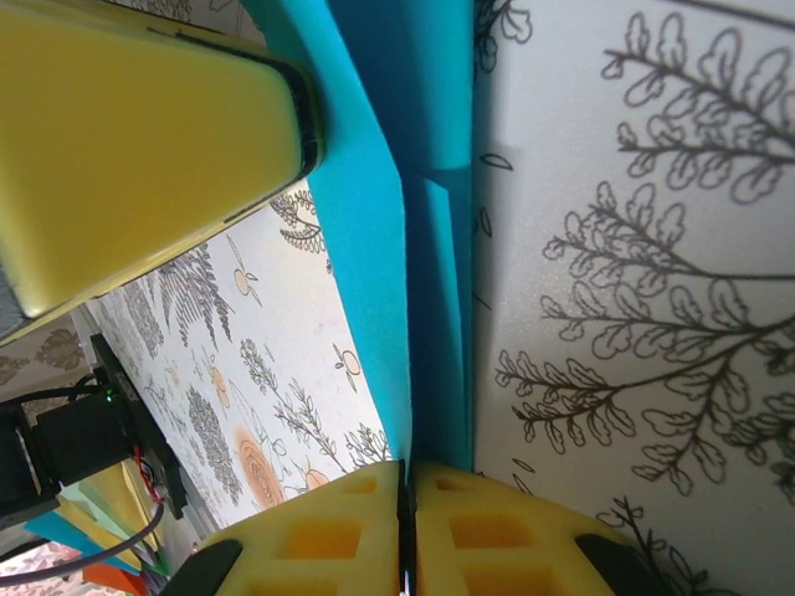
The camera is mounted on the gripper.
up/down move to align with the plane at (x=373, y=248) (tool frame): up 5 cm
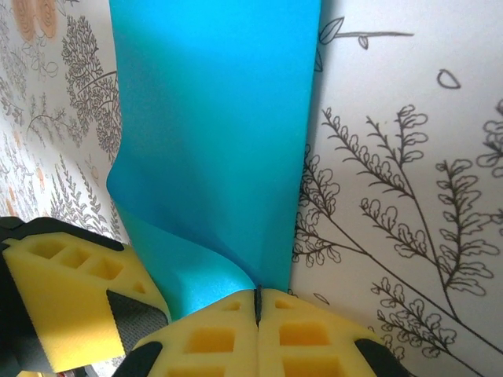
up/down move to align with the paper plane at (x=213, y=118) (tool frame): up 5 cm
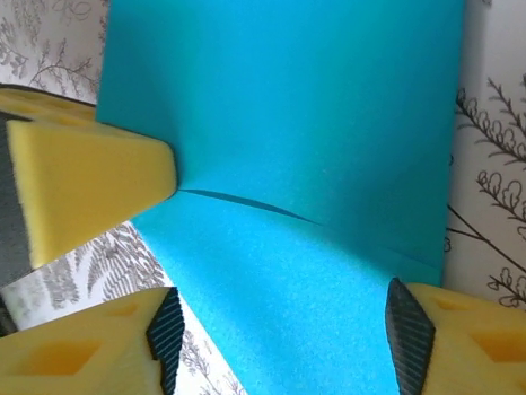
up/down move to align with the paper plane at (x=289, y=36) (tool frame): up 5 cm
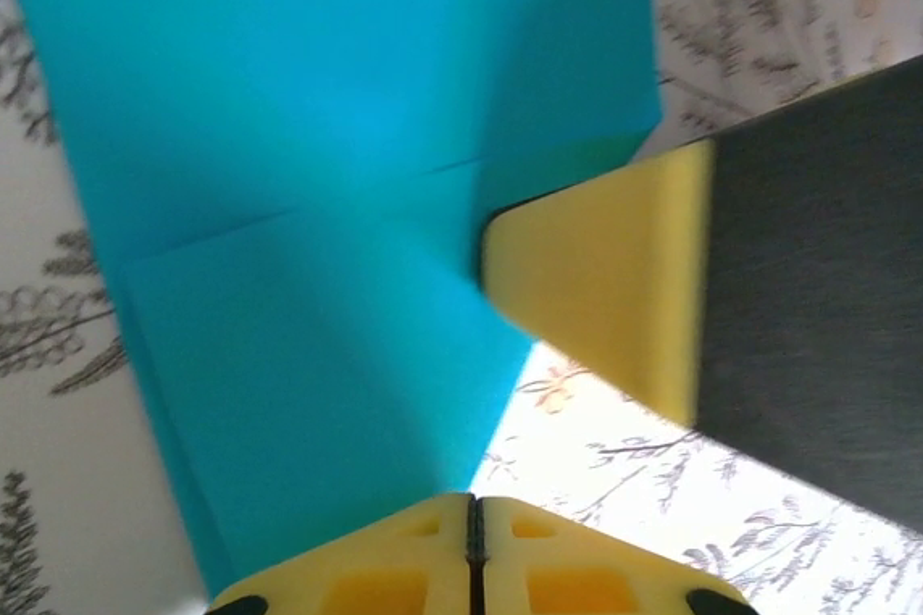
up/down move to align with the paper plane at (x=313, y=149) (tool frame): up 5 cm
